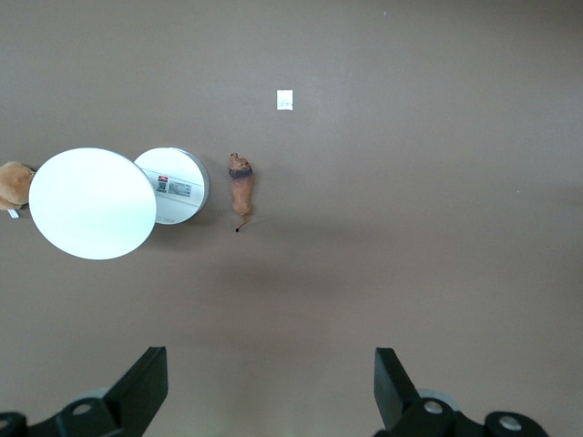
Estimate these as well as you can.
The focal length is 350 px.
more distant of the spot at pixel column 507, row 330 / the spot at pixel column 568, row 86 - The spot at pixel column 507, row 330
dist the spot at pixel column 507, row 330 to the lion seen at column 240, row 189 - 21.2 inches
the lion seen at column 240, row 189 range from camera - 20.5 inches
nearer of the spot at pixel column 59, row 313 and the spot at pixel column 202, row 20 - The spot at pixel column 202, row 20
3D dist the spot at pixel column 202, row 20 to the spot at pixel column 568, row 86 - 22.6 inches
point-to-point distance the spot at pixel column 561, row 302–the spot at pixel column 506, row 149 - 11.8 inches
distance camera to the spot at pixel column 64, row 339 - 24.3 inches
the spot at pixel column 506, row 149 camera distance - 22.4 inches
